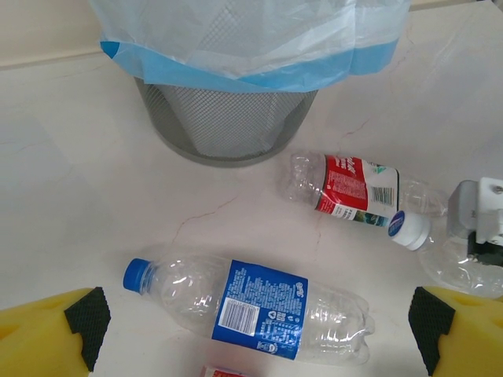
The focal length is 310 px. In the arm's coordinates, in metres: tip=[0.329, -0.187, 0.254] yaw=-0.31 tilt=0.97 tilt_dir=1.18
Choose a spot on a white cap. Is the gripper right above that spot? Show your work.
White cap: at (409, 228)
Going straight down, the gripper lands at: (231, 341)
Error right in the picture ≈ 0.147 m
Error up in the picture ≈ 0.084 m
Picture right, in the arm's axes = (cos(yaw), sin(yaw)) = (cos(-0.31), sin(-0.31)) = (0.952, -0.305)
Picture up, in the arm's axes = (-sin(yaw), cos(yaw)) = (0.305, 0.952)
Move = error right × picture right + error up × picture up = 0.147 × (0.952, -0.305) + 0.084 × (0.305, 0.952) = (0.166, 0.035) m
Target = tip + move = (0.329, -0.187) + (0.166, 0.035) = (0.495, -0.152) m
Distance to move = √(0.166² + 0.035²) = 0.170 m
Lined up (within 0.02 m)? 0.170 ≥ 0.02, so no
